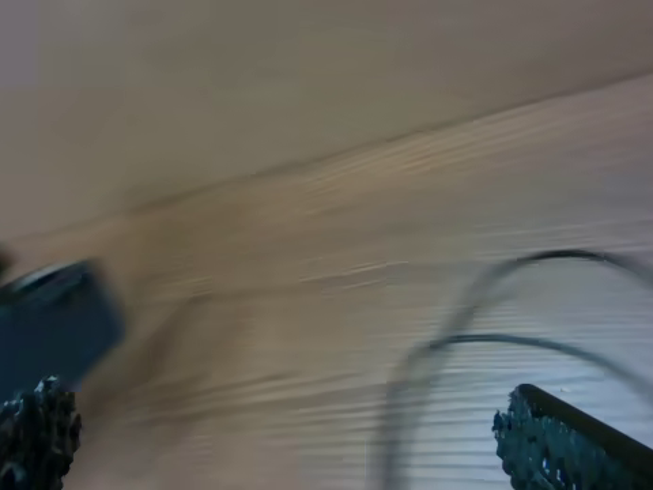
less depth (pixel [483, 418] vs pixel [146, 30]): pixel [483, 418]
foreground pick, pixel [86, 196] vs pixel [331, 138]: pixel [331, 138]
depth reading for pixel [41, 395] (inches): 3.1
